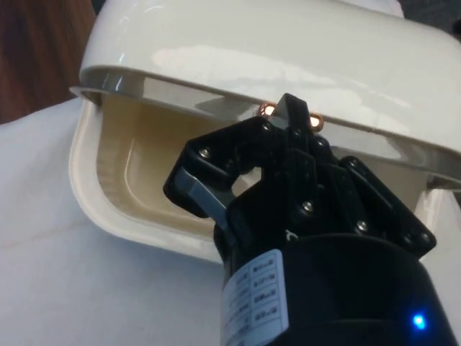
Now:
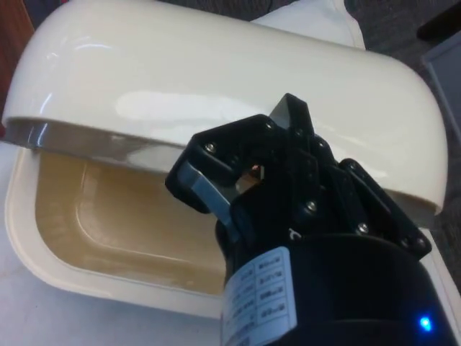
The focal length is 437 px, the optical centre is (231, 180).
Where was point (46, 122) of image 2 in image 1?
[122, 71]
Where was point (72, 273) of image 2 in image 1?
[129, 218]
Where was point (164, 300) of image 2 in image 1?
[210, 248]
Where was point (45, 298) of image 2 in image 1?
[95, 249]
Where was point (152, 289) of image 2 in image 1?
[199, 237]
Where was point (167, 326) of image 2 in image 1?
[205, 280]
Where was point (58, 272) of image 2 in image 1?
[117, 216]
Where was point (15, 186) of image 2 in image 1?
[80, 137]
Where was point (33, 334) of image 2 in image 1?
[83, 281]
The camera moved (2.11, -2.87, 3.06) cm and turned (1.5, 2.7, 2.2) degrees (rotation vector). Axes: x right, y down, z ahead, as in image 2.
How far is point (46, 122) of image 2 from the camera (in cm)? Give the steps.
Same point in image 1: (122, 71)
Lens distortion: small
Corrected for the turn = (122, 71) rotated by (-1.5, -2.7, -2.2) degrees = (97, 86)
Shift in x = 97 − 46 = 51 px
Pixels from centre = 97 − 231 = -134 px
Depth = (focal length × move right − pixels from centre × move ahead) ÷ shift = (437 × 2.11 − (-134) × 3.06) ÷ 51 = (922.07 − (-410.04)) ÷ 51 = 1332.11 ÷ 51 = 26.1 cm
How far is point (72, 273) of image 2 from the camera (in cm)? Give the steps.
Same point in image 1: (129, 218)
Lens distortion: small
Corrected for the turn = (129, 218) rotated by (-1.5, -2.7, -2.2) degrees = (109, 234)
Shift in y = 234 − 273 = -39 px
Pixels from centre = 234 − 180 = 54 px
Depth = (focal length × move down − pixels from centre × move ahead) ÷ shift = (437 × (-2.87) − 54 × 3.06) ÷ (-39) = (-1254.19 − 165.24) ÷ (-39) = -1419.43 ÷ (-39) = 36.4 cm
